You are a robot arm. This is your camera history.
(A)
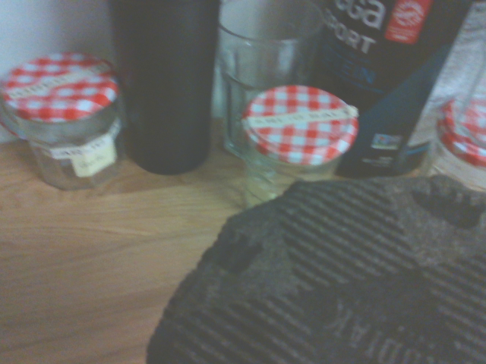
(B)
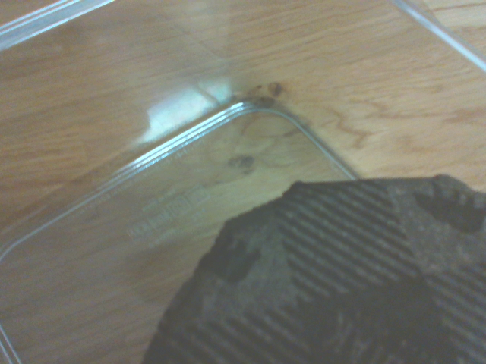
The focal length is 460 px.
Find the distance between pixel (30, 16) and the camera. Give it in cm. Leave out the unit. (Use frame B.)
28.4
